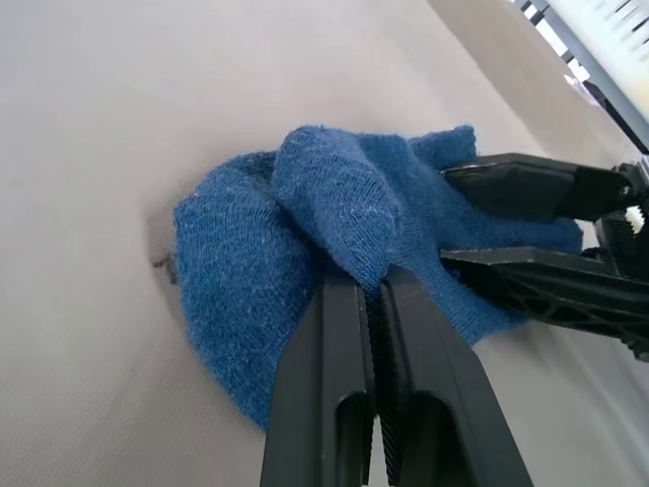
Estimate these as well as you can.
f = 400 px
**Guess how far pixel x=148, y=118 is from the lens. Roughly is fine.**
113 mm

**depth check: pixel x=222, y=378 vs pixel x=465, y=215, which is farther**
pixel x=465, y=215

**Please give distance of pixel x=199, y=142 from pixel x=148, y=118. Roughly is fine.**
15 mm

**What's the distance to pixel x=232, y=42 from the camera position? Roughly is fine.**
153 mm

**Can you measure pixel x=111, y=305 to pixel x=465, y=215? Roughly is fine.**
128 mm

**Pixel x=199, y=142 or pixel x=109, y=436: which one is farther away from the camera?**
pixel x=199, y=142

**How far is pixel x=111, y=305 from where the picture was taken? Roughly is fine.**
83 mm

